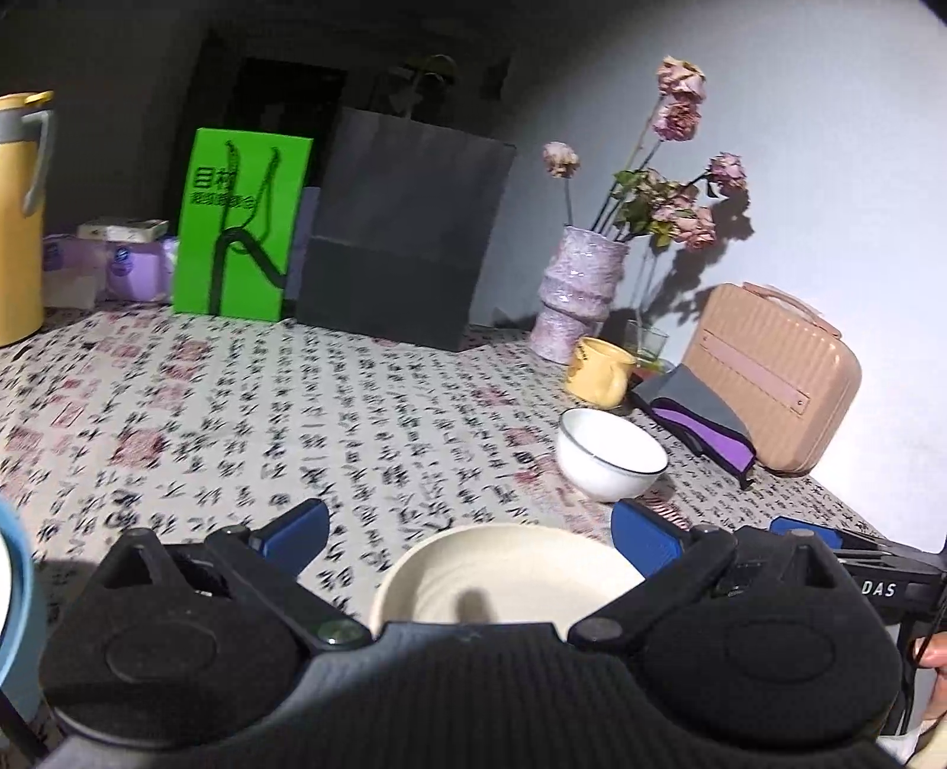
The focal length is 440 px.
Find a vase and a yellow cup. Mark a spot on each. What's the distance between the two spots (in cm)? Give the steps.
Vase: pixel (583, 273), depth ≈ 73.5 cm
Yellow cup: pixel (599, 370), depth ≈ 64.3 cm
Gap in the image plane ≈ 17.4 cm
Depth gap = 73.5 - 64.3 = 9.2 cm
Distance = √(gap in the image plane² + depth gap²) = √(17.4² + 9.2²) = 19.7 cm
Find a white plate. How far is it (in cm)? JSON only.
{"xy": [495, 572], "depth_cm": 28.1}
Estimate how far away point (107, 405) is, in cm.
32.0
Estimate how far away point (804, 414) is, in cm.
54.2
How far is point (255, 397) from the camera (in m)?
0.422
